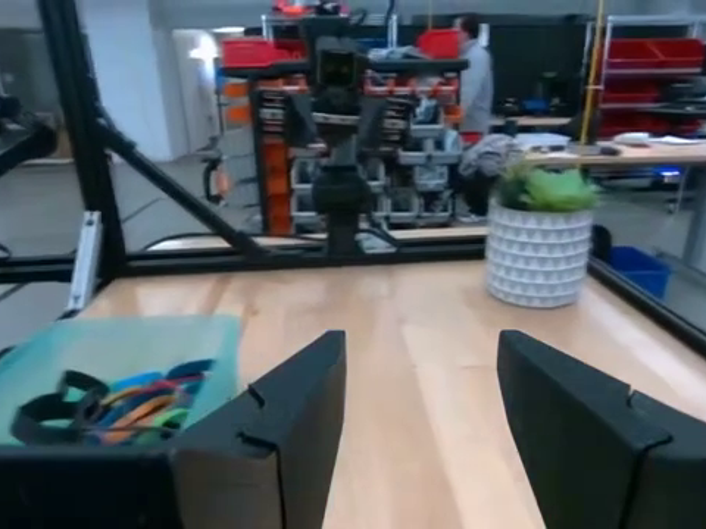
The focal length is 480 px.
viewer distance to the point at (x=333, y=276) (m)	0.73
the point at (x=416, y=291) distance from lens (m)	0.66
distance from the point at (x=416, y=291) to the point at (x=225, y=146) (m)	2.25
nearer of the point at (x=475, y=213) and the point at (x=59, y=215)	point at (x=475, y=213)
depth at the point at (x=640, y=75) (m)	3.76
